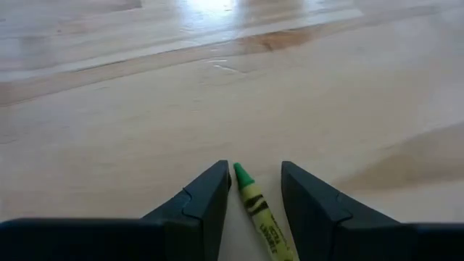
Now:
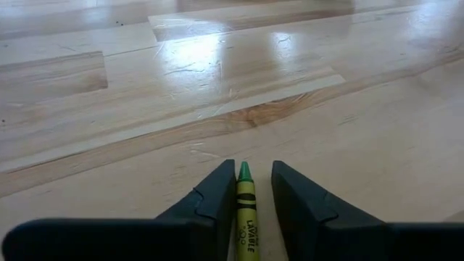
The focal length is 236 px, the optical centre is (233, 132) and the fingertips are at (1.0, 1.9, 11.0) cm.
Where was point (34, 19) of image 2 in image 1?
out of view
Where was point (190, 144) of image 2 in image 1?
[214, 60]
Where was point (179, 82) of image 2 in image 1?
[205, 6]
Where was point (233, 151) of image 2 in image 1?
[251, 69]
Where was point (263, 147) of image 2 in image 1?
[279, 68]
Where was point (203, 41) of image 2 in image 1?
out of view
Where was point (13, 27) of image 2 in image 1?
out of view
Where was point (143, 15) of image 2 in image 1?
out of view
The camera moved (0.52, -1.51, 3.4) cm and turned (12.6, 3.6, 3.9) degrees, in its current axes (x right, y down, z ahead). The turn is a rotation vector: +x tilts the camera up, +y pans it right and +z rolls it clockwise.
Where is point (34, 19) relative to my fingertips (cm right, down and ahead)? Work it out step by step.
Match in image 1: out of view, so can't triangulate
Estimated depth ≈ 16.2 cm
Right of the camera ≈ -13.9 cm
Down from the camera ≈ -7.8 cm
Offset = (right, down, depth) - fingertips = (-13.9, -7.8, 16.2) - (1.0, 1.9, 11.0) = (-14.9, -9.7, 5.2) cm
Between the fingers? no
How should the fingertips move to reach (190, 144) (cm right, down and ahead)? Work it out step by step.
Match in image 1: (214, 60)
Lens distortion: small
Without the rotation = (214, 60) rotated by (-12.6, -3.6, -3.9) degrees = (197, 116)
Parallax in y = 116 - 144 = -28 px
Pixels from centre = 116 - 132 = -16 px
Depth = (focal length · move down - pixels from centre · move ahead) / parallax = (236 · (-1.51) - (-16) · 3.4) / (-28) = (-356.36 - (-54.4)) / (-28) = -301.96 / (-28) = 10.8 cm
Right of the camera = (x - centre x) · depth / focal length = (190 - 233) · 10.8 / 236 = -2.0 cm
Down from the camera = (y - centre y) · depth / focal length = (144 - 132) · 10.8 / 236 = 0.5 cm
Offset = (right, down, depth) - fingertips = (-2.0, 0.5, 10.8) - (1.0, 1.9, 11.0) = (-3.0, -1.4, -0.2) cm
Between the fingers? maybe
